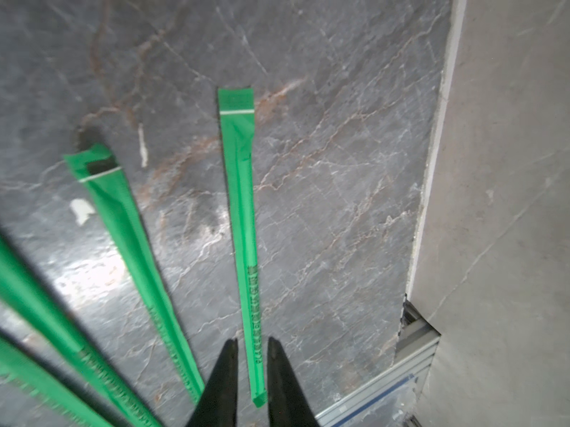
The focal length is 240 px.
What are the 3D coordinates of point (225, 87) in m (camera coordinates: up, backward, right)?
(0.047, -0.093, -0.024)

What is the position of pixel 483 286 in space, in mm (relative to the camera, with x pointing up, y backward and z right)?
(-66, -259, 191)

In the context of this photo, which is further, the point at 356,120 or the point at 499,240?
the point at 499,240

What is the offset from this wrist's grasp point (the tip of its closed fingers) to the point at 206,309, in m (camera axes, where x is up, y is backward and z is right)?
(-0.003, -0.045, -0.037)

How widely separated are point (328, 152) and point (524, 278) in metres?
0.21

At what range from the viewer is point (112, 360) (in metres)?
0.12

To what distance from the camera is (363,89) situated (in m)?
0.12

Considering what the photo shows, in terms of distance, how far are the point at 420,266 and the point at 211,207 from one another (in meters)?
0.30

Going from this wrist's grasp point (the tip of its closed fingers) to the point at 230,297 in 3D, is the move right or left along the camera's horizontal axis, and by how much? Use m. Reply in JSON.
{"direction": "left", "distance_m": 0.023}

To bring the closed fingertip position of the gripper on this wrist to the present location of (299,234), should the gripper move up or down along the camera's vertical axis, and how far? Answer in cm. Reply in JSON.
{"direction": "up", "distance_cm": 3.9}

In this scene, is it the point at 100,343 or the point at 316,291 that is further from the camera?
the point at 316,291

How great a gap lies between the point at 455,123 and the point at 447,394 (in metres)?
0.36

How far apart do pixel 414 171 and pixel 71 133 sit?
18.4 centimetres

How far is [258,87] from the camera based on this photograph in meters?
0.10

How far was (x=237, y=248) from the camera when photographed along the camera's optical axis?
0.13 m

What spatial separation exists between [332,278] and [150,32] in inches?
6.60

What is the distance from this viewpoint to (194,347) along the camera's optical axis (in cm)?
14.9

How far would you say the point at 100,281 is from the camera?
102mm

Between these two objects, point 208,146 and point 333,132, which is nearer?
point 208,146

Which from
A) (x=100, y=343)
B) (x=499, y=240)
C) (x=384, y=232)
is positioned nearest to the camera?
(x=100, y=343)

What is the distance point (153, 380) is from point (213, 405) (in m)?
0.12

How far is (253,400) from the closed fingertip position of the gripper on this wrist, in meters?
0.16

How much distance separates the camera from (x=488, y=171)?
21.4cm

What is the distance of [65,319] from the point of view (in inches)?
3.91

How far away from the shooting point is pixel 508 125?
7.52 inches

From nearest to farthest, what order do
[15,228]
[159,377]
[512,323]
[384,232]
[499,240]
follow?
[15,228], [159,377], [384,232], [499,240], [512,323]

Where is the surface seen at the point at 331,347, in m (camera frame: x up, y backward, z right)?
(-0.117, -0.231, 0.042)
